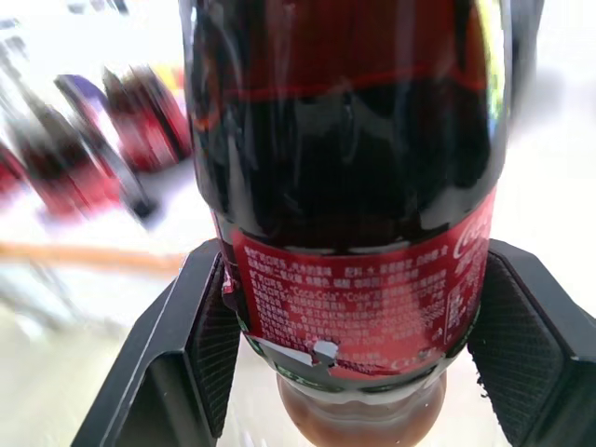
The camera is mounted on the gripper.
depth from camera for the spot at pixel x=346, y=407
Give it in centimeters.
7.3 centimeters
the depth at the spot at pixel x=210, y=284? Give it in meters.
0.069 meters
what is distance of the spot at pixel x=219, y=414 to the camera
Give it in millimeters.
69 millimeters
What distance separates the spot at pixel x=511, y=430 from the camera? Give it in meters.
0.065 meters
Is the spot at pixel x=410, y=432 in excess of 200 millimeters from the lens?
No
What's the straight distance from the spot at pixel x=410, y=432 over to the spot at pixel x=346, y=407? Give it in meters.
0.023 meters
